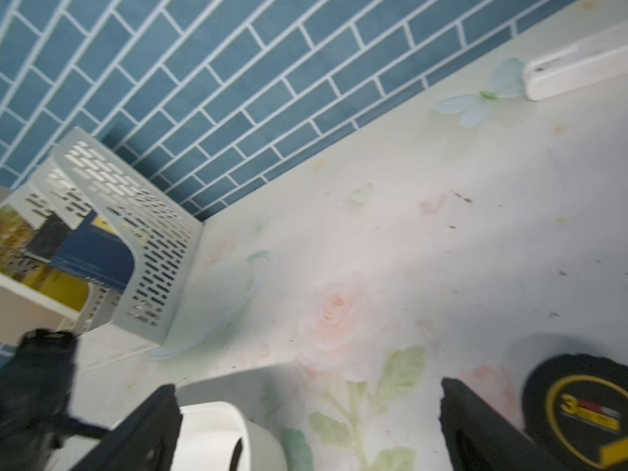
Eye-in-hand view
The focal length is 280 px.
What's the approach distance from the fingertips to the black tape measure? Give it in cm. The axial distance from the jaws to the black tape measure is 2.1 cm.
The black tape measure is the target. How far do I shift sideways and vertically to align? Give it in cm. Before approaching the black tape measure, the arm must first move 14.8 cm to the right and 5.2 cm down.
